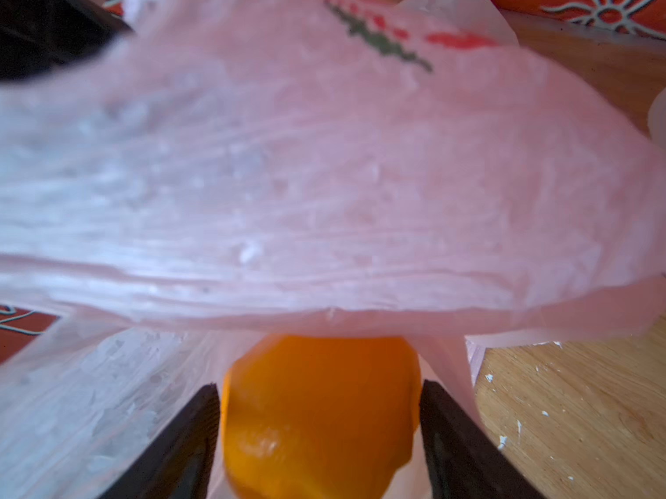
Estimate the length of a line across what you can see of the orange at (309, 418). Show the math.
Real size ≈ 5.9 cm
Edge pixels: (220, 418), (419, 418)
Size in pixels = 419 − 220 = 199 px
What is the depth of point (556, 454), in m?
0.27
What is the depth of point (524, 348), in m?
0.30
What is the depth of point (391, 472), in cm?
8.3
